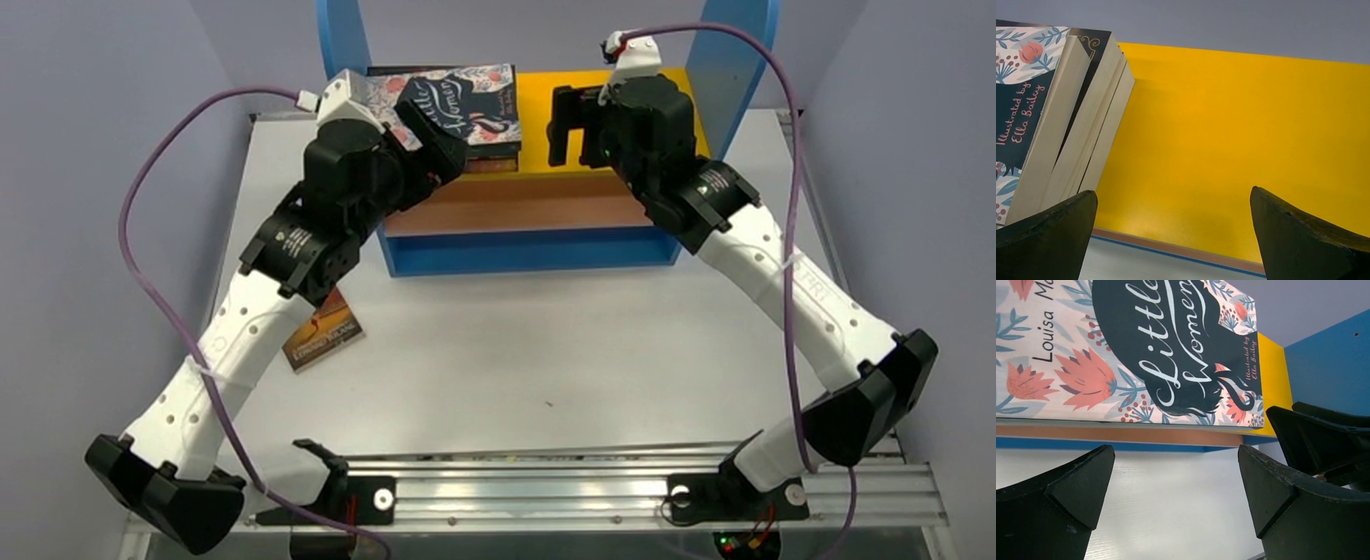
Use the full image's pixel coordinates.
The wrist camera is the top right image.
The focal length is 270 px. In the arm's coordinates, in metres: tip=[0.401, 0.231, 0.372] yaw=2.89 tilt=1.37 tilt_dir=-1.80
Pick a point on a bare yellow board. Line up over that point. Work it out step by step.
Bare yellow board: pixel (1248, 144)
Going straight down, the gripper lands at: (1185, 227)
Gap right in the picture ≈ 0.056 m
Gap up in the picture ≈ 0.070 m
Picture right, in the arm's axes = (cos(yaw), sin(yaw)) = (cos(2.89), sin(2.89)) = (-0.969, 0.249)
Picture up, in the arm's axes = (-sin(yaw), cos(yaw)) = (-0.249, -0.969)
Move = gap right × picture right + gap up × picture up = 0.056 × (-0.969, 0.249) + 0.070 × (-0.249, -0.969) = (-0.072, -0.054) m
Target = tip + move = (0.401, 0.231) + (-0.072, -0.054) = (0.329, 0.177) m
Length of the move = √((-0.072)² + (-0.054)²) = 0.090 m
Lined up to begin with (within 0.02 m)? 0.090 ≥ 0.02, so no
